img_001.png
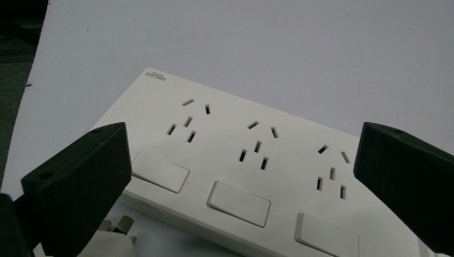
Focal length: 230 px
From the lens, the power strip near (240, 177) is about five inches away.
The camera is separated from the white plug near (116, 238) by four inches.
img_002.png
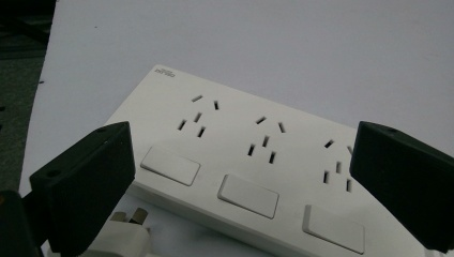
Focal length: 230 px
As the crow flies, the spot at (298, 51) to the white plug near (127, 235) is nine inches.
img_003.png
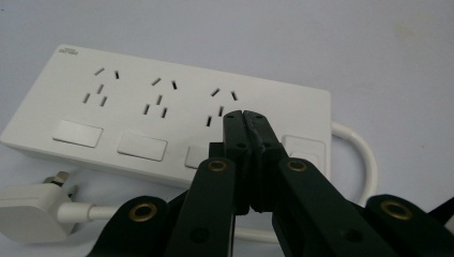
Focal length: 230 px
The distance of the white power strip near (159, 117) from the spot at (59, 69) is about four inches.
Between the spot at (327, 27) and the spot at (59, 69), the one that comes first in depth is the spot at (59, 69).
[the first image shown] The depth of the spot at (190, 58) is nine inches.
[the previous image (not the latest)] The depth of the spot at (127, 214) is five inches.
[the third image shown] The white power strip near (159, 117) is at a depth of six inches.
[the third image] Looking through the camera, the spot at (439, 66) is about eight inches away.
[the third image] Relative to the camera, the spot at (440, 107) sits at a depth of eight inches.
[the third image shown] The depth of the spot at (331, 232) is two inches.
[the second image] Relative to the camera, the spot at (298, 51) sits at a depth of nine inches.
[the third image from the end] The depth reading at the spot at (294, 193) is five inches.
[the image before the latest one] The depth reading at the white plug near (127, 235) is four inches.
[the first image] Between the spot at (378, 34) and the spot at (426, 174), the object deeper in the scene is the spot at (378, 34).
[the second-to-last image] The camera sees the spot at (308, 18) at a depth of eleven inches.
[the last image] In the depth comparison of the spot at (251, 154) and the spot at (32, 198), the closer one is the spot at (251, 154).
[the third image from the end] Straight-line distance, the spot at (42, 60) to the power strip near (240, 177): eight inches.
